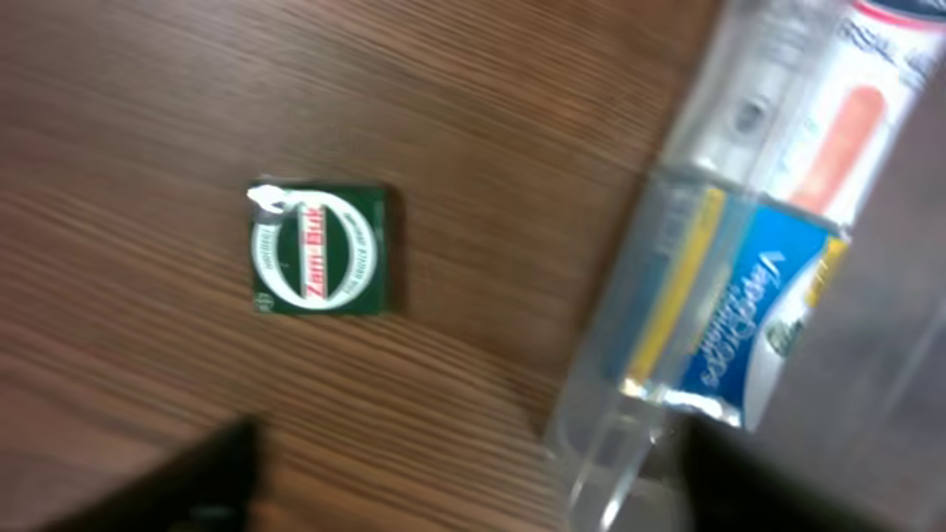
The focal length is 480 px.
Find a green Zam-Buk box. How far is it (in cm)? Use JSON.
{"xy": [317, 228], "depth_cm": 21.9}
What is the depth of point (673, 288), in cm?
23.0
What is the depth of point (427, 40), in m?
0.228
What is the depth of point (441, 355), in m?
0.267
